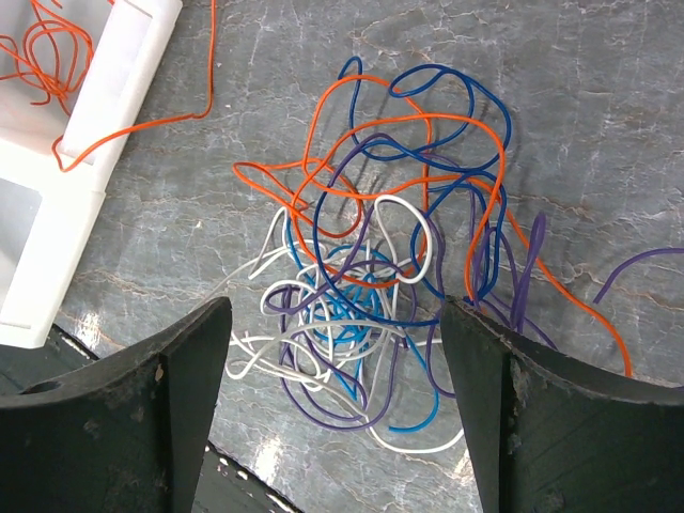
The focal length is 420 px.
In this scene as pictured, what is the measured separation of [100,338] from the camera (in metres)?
0.296

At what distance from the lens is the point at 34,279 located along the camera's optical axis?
0.254 m

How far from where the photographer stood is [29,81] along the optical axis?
305mm

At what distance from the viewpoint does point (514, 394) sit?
0.294ft

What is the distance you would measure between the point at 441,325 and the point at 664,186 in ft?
0.359

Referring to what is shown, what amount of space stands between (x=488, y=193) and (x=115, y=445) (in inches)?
6.80

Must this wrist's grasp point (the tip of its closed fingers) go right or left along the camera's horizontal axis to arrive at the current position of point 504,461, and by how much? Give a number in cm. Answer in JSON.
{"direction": "right", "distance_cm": 4.0}

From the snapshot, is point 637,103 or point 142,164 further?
point 142,164

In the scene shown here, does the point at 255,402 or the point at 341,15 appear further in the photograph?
the point at 255,402

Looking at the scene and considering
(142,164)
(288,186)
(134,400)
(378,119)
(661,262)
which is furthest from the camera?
(142,164)

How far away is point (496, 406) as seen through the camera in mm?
100

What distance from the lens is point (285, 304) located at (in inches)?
8.61

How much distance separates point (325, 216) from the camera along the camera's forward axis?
0.225 meters

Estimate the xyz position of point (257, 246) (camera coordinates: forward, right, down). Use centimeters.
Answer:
(24.3, -4.8, -0.6)

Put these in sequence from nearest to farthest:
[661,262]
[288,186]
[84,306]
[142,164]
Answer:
1. [661,262]
2. [288,186]
3. [142,164]
4. [84,306]

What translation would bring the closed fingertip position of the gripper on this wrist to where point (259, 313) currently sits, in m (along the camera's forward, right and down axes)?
(0.095, -0.045, 0.015)

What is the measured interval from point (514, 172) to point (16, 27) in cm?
36.4

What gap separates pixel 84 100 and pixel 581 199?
256 mm

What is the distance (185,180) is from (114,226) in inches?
2.72

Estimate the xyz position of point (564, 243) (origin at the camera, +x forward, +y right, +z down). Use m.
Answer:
(0.182, 0.098, -0.006)

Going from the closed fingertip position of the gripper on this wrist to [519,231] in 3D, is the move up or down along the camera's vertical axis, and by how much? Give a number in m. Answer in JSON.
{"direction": "up", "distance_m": 0.030}

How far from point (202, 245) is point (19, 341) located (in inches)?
5.41

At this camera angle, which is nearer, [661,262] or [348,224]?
[661,262]

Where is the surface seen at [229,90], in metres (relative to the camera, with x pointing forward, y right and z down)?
(0.245, -0.065, -0.098)

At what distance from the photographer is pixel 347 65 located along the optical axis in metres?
0.213

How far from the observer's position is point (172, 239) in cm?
26.7

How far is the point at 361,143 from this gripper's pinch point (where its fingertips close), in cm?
8.0
